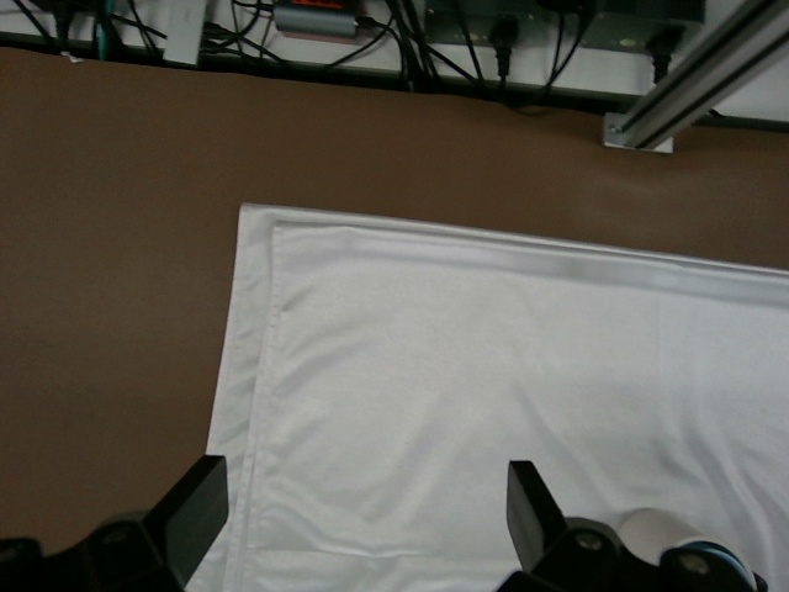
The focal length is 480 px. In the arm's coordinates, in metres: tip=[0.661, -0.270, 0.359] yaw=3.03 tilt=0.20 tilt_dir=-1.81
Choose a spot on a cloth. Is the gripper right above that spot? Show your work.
Cloth: at (493, 371)
Spot straight below the gripper: (381, 395)
Gap right in the picture ≈ 0.124 m
Gap up in the picture ≈ 0.023 m
Picture right, in the arm's axes = (cos(yaw), sin(yaw)) = (cos(3.03), sin(3.03)) = (-0.994, 0.111)
Picture up, in the arm's axes = (-sin(yaw), cos(yaw)) = (-0.111, -0.994)
Move = gap right × picture right + gap up × picture up = 0.124 × (-0.994, 0.111) + 0.023 × (-0.111, -0.994) = (-0.126, -0.009) m
Goal = tip + move = (0.661, -0.270) + (-0.126, -0.009) = (0.535, -0.279) m
Distance to move = √((-0.126)² + (-0.009)²) = 0.126 m
Lined up (within 0.02 m)? 0.126 ≥ 0.02, so no
